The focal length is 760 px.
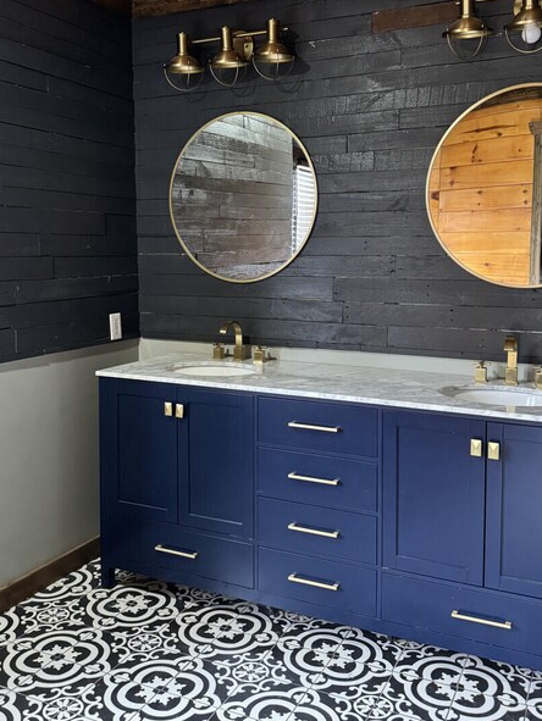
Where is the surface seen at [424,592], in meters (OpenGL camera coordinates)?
(0.49, -0.74, -2.49)

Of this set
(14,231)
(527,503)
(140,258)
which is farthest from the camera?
(140,258)

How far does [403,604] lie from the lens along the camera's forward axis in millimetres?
2524

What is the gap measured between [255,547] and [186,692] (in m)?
0.55

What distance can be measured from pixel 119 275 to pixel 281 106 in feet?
3.35

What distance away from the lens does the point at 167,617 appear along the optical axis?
2.82m

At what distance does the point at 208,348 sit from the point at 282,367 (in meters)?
0.46

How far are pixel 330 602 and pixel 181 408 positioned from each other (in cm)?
85

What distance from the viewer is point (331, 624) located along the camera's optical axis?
2774 mm

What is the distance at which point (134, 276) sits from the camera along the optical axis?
11.3 feet

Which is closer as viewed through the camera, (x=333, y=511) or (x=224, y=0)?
(x=333, y=511)

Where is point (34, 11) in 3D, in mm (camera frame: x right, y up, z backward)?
(-891, 1315, -2763)

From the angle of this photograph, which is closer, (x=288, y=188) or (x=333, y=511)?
(x=333, y=511)

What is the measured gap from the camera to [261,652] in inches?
102

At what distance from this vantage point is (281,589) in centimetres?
272

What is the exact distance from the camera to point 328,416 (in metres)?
2.56

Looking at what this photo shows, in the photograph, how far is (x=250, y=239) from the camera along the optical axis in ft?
10.5

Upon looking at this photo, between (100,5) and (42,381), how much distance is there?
1.59m

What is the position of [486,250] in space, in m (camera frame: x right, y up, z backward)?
(0.79, 0.40, -2.76)

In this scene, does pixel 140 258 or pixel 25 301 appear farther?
pixel 140 258

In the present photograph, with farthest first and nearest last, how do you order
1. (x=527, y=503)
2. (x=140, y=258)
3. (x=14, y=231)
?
(x=140, y=258) > (x=14, y=231) > (x=527, y=503)

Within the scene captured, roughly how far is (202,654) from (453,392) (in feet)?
4.00

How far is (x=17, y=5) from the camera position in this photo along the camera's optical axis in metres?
2.69
